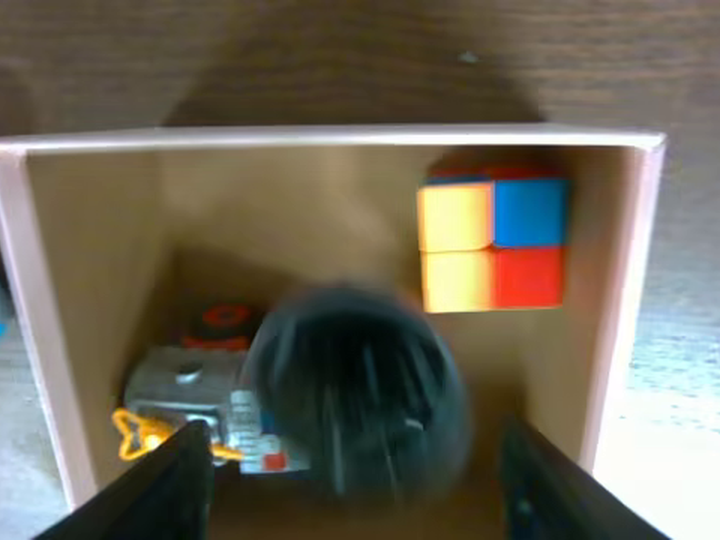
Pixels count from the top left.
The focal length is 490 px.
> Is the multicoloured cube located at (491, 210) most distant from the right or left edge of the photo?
left
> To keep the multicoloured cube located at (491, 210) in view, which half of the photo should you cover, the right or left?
left
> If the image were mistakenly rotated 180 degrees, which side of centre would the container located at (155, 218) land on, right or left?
right
